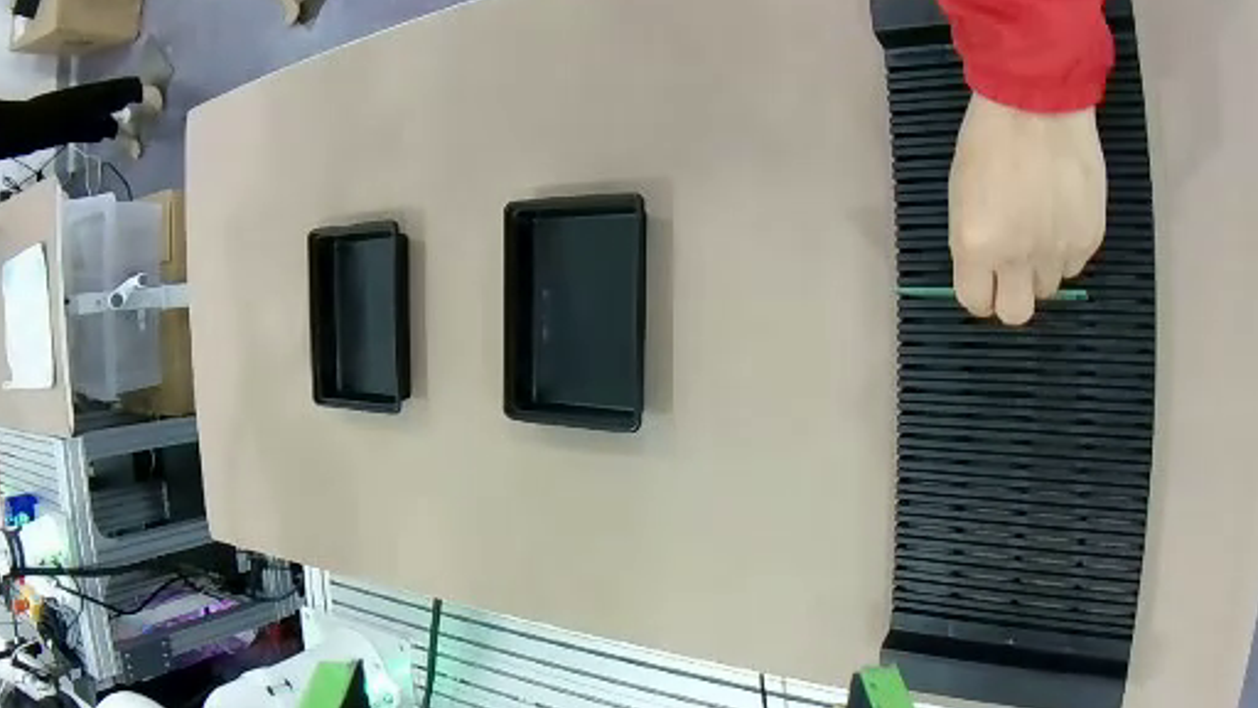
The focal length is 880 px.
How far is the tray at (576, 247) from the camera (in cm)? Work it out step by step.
Real span ≈ 19.1 cm
Edges: (574, 197), (574, 426)
Span in pixels = 426 - 197 = 229 px
Distance = focal length × real span / span in pixels = 880 × 19.1 / 229 = 73.4 cm
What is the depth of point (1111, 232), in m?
0.481
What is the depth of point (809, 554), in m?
0.661
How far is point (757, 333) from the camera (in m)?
0.659
